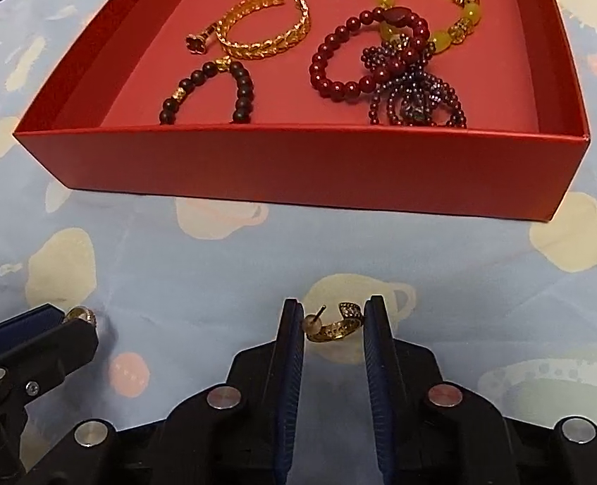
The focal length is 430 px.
Compute the depth of the spot at pixel (555, 447) in camera coordinates. A rough figure will do. 63 mm
Distance from camera: which is greater, the spot at pixel (102, 68) or the spot at pixel (437, 301)? the spot at pixel (102, 68)
the spot at pixel (129, 405) further than 70 mm from cam
(Y/N) Y
What's the depth of the spot at pixel (473, 295) in this frame? A rough figure will do. 141 mm
Find the distance between the spot at pixel (342, 137) and the camera. A rough figure will do. 126 mm
